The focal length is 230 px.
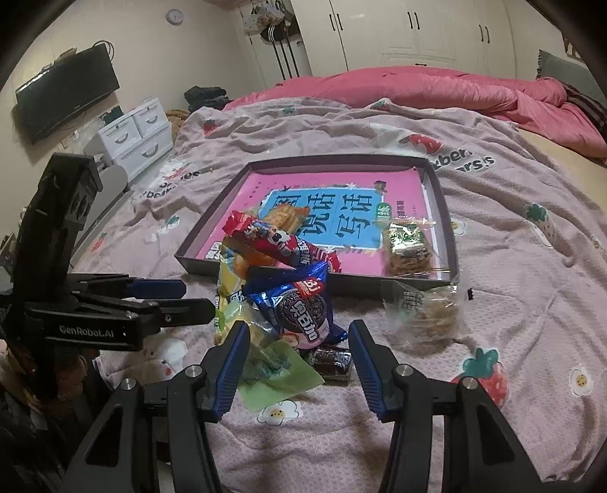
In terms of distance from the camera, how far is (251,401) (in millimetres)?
163

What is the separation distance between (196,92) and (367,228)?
2310 millimetres

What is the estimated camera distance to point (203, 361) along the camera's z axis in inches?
3.32

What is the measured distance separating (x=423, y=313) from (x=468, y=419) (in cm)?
10.4

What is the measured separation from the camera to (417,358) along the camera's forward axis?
156 mm

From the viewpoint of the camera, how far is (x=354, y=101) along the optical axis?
1.829 feet

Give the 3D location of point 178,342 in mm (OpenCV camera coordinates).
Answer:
(-128, 81, 212)

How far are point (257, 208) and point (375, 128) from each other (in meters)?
0.278

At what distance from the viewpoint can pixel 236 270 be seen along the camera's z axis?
0.192m

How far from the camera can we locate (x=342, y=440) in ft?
0.413

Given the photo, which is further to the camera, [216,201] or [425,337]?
[216,201]

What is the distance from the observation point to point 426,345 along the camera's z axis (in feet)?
0.519

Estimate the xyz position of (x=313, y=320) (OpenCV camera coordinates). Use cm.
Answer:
(1.0, 4.1, 17.1)

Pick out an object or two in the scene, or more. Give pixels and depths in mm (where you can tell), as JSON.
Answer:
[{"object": "blue Oreo pack", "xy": [303, 310], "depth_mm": 167}, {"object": "wall TV", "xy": [65, 95]}, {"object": "pink duvet", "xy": [437, 87], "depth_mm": 485}, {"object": "green-labelled cracker", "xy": [408, 246], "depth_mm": 190}, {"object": "clear-wrapped cracker", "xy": [429, 310]}, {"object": "small brown bar", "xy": [334, 360], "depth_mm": 158}]

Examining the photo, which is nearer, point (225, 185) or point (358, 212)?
point (358, 212)

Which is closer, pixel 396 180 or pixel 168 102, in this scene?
pixel 396 180

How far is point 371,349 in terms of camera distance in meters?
0.093

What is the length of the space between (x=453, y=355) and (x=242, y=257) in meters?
0.196
